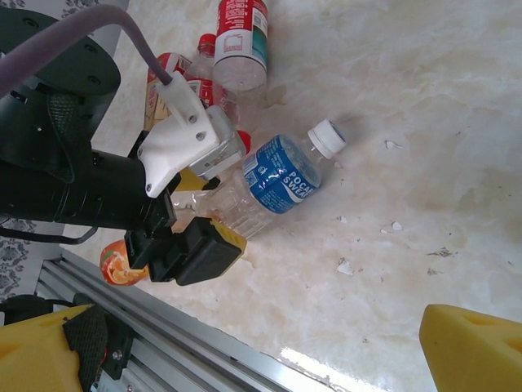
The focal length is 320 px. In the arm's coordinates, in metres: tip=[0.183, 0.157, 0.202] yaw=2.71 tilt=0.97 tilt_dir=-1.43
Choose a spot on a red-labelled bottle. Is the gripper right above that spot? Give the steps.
Red-labelled bottle: pixel (242, 41)
Spot straight below the gripper: (425, 308)
Gap right in the picture ~ -0.130 m
Gap up in the picture ~ 0.282 m
Picture right, in the arm's axes = (cos(yaw), sin(yaw)) = (cos(2.71), sin(2.71)) = (-0.908, 0.418)
Picture up, in the arm's axes = (-sin(yaw), cos(yaw)) = (-0.418, -0.908)
Move = gap right * picture right + gap up * picture up = -0.130 * (-0.908, 0.418) + 0.282 * (-0.418, -0.908) = (0.000, -0.310) m
New position = tip + move = (0.183, 0.157) + (0.000, -0.310) = (0.183, -0.153) m
Distance to move = sqrt(0.000**2 + (-0.310)**2) = 0.310 m
Lined up (within 0.02 m)? 0.310 >= 0.02, so no
